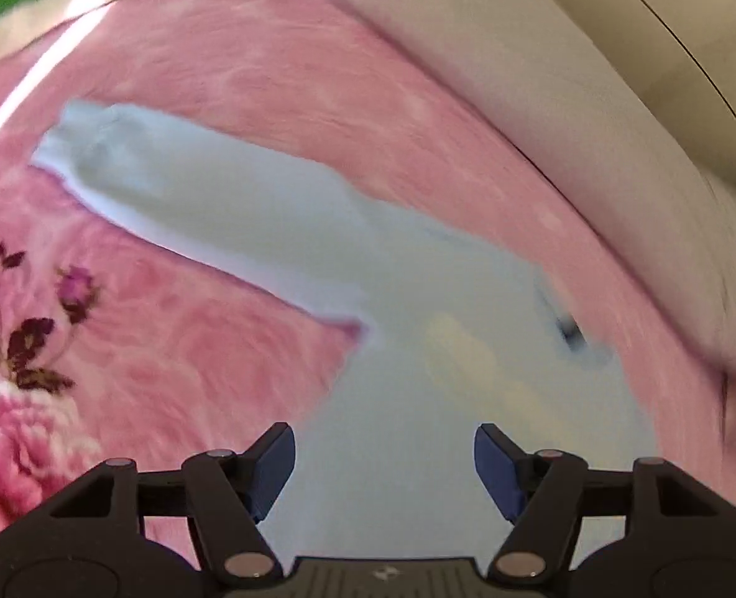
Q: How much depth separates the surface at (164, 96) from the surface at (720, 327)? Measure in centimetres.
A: 27.6 centimetres
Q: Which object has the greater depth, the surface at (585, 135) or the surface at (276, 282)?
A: the surface at (585, 135)
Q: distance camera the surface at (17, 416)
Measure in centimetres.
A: 26.7 centimetres
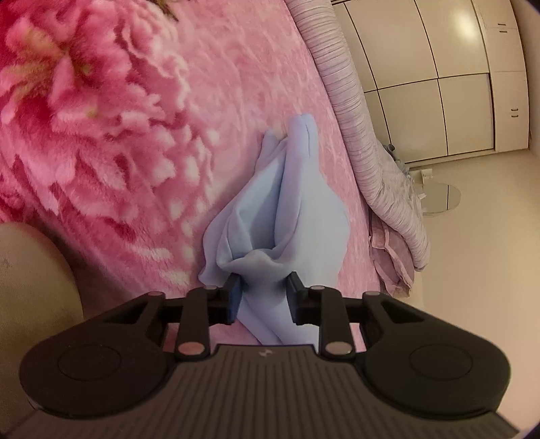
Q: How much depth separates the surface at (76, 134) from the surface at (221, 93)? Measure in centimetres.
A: 12.2 centimetres
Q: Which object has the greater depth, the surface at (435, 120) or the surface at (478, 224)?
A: the surface at (435, 120)
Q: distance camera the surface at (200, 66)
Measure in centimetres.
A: 18.8 centimetres
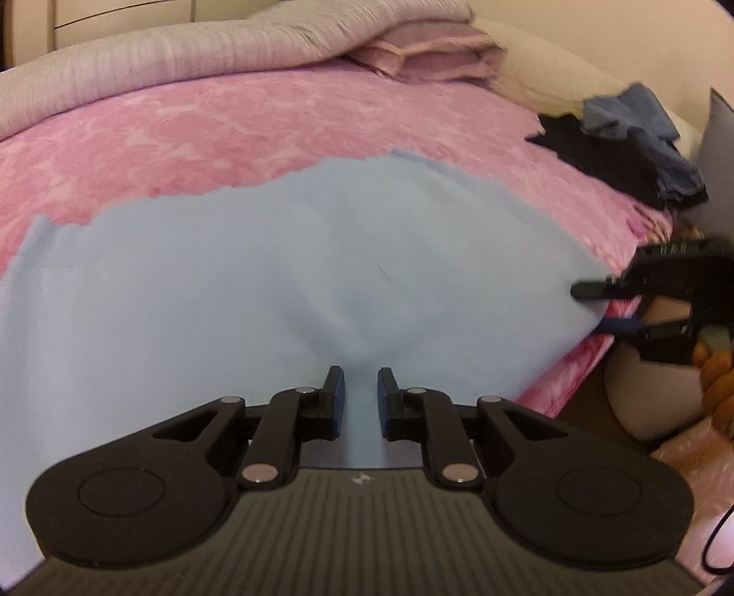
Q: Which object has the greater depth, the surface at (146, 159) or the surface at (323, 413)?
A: the surface at (146, 159)
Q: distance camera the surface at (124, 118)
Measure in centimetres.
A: 46.1 centimetres
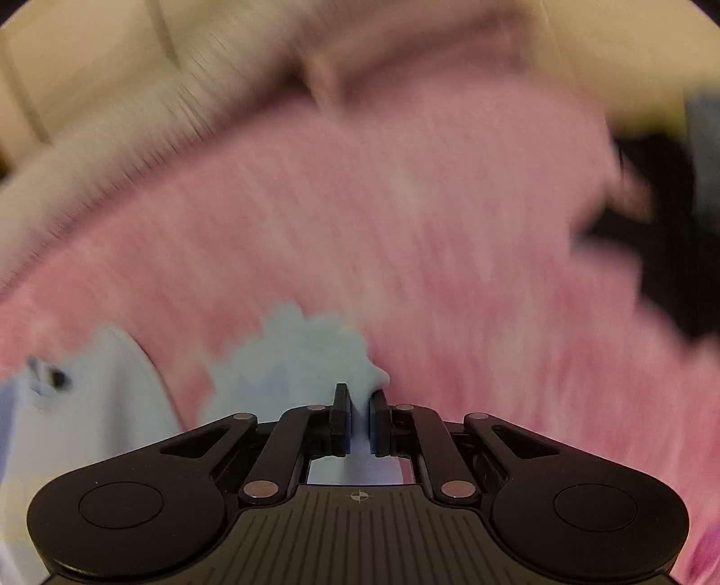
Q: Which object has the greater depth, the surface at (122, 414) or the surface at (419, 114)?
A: the surface at (419, 114)
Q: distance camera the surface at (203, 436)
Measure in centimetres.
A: 7.6 centimetres
